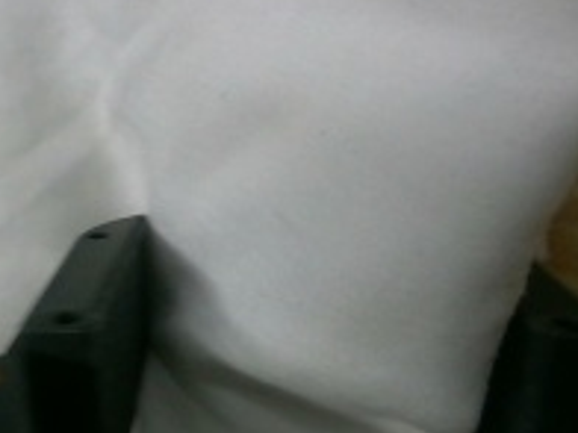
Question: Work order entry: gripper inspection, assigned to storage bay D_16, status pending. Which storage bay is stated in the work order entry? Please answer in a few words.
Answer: Storage bay D_16

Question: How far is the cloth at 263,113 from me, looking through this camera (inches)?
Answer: 3.5

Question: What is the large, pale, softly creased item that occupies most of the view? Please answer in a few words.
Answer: A piece of fabric

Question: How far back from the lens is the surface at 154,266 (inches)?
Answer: 3.8

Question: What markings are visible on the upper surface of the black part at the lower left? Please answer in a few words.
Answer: Small dark round holes

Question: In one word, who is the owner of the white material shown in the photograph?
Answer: Unknown

